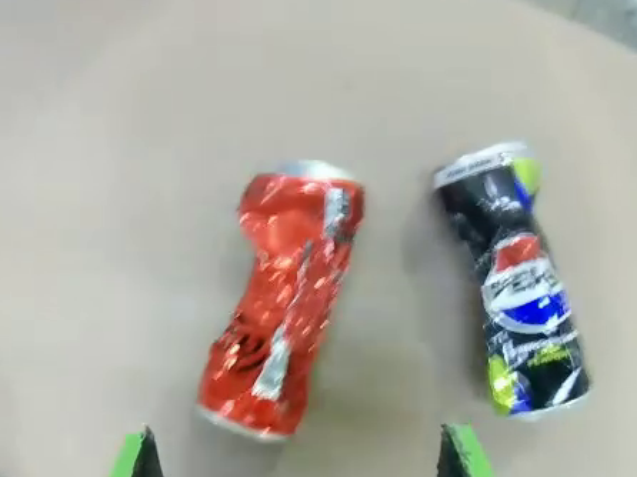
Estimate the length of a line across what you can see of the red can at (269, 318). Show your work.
Real span ≈ 12.5 cm
Opposite edges: (236, 431), (316, 161)
Span in pixels = √((316 - 236)² + (431 - 161)²) = 282 px
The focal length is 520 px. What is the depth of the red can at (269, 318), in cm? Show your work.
Distance = focal length × real span / span in pixels = 520 × 12.5 / 282 = 23.0 cm
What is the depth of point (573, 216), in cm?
27.2
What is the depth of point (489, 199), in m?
0.222
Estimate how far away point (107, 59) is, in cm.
26.5
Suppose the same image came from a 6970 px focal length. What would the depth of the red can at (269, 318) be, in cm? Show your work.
Distance = focal length × real span / span in pixels = 6970 × 12.5 / 282 = 309.0 cm
